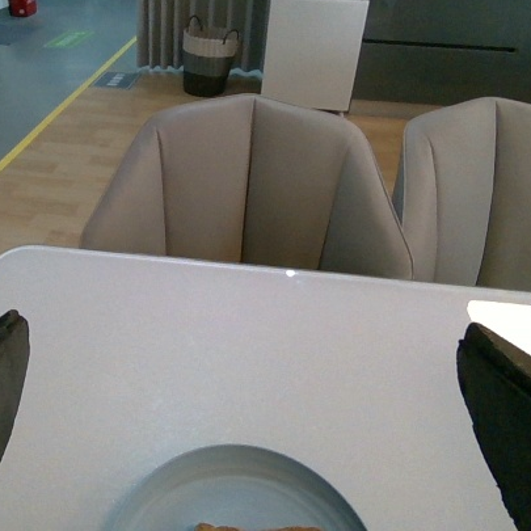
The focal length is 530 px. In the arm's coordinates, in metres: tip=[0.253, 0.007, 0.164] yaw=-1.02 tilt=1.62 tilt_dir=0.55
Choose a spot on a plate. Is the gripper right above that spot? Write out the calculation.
Plate: pixel (234, 485)
Spot straight below the gripper: below the image
Offset right in the image ≈ 0.037 m
Offset up in the image ≈ 0.205 m
Image right, in the arm's axes = (cos(yaw), sin(yaw)) = (cos(-1.02), sin(-1.02)) = (0.523, -0.852)
Image up, in the arm's axes = (-sin(yaw), cos(yaw)) = (0.852, 0.523)
Move = offset right × image right + offset up × image up = 0.037 × (0.523, -0.852) + 0.205 × (0.852, 0.523) = (0.194, 0.076) m
New position = tip + move = (0.253, 0.007) + (0.194, 0.076) = (0.447, 0.083) m
Distance to move = √(0.194² + 0.076²) = 0.208 m
Lined up (within 0.02 m)? 0.208 ≥ 0.02, so no
